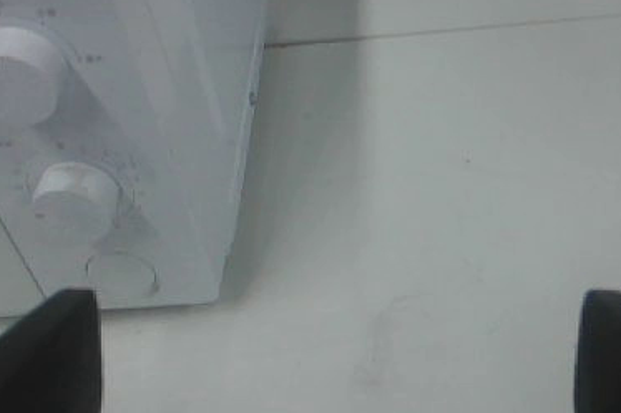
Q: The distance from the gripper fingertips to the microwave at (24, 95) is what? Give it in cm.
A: 24.9
